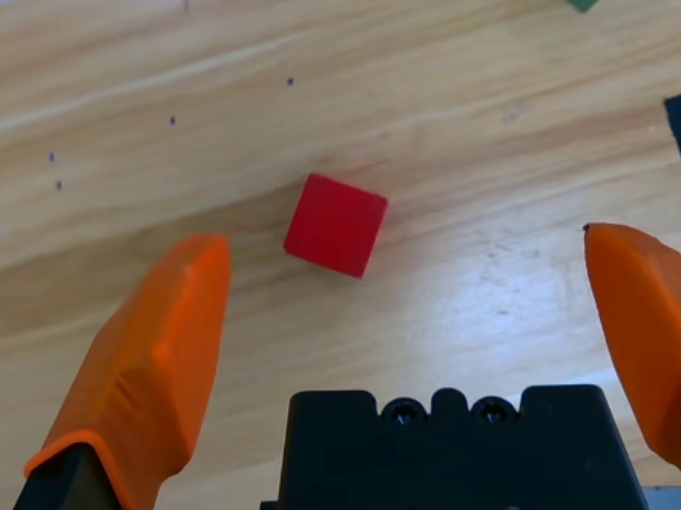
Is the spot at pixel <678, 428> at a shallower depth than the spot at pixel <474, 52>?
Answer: yes
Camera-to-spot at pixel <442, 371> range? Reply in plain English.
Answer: Approximately 32.4 centimetres.
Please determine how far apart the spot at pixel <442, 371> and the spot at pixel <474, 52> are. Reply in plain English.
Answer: Looks like 17.1 centimetres.
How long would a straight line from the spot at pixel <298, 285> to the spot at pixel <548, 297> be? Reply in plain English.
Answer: Just about 13.3 centimetres.
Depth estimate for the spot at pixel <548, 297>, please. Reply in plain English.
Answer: The depth is 31.7 centimetres.
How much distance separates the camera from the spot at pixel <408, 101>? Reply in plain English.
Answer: Estimated at 31.7 centimetres.
